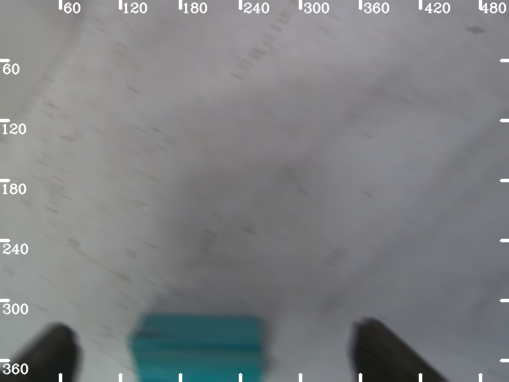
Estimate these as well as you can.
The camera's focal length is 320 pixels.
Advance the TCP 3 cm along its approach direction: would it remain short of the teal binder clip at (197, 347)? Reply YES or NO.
NO
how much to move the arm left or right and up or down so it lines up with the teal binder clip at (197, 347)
The move is 0.6 cm to the left and 2.8 cm down.
